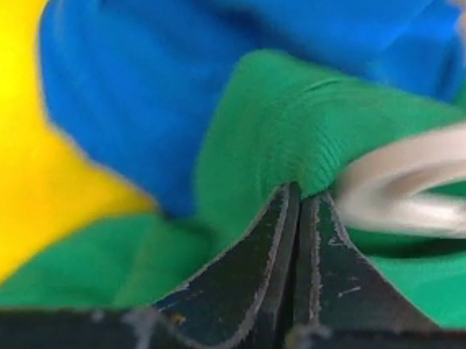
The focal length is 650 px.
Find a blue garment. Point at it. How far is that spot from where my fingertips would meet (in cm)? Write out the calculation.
Where the fingertips would meet: pixel (306, 201), depth ~ 14.9 cm
Blue garment: pixel (145, 33), depth ~ 28.1 cm
Ahead = object depth - fingertip depth = 28.1 - 14.9 = 13.2 cm
Right of the fingertips ~ -7.5 cm
Down from the fingertips ~ -5.7 cm
Total distance = sqrt(ahead**2 + right**2 + down**2) = sqrt(13.2**2 + (-7.5)**2 + (-5.7)**2) = 16.2 cm
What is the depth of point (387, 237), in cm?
17.4
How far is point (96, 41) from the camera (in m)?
0.28
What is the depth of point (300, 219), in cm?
12.2
